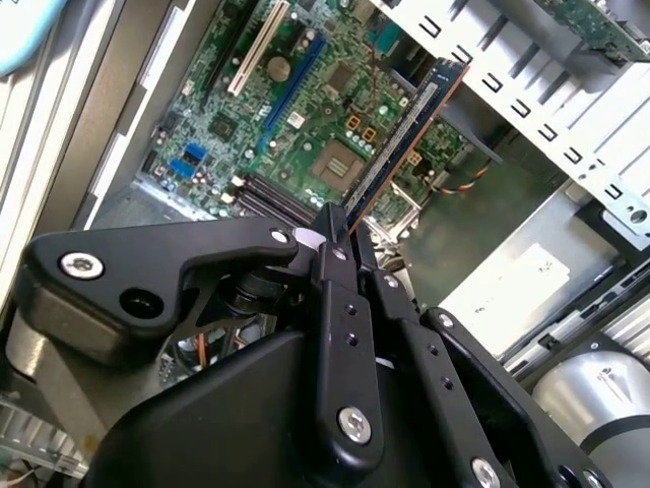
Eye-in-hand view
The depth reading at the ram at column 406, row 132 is 135 millimetres.
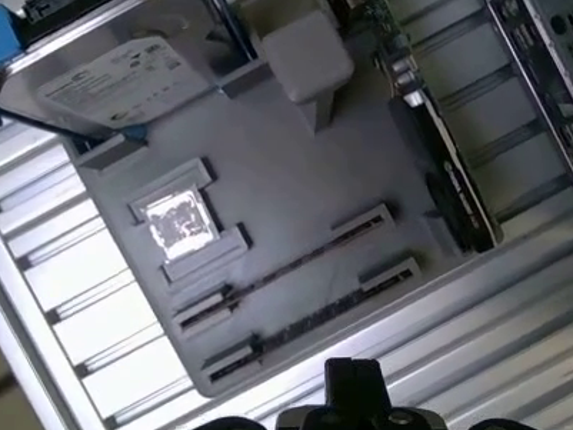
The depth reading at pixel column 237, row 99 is 352 millimetres.
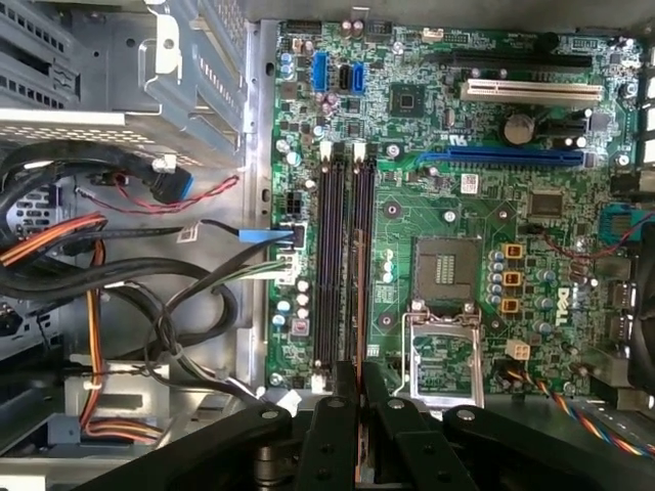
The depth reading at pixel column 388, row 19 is 254 millimetres.
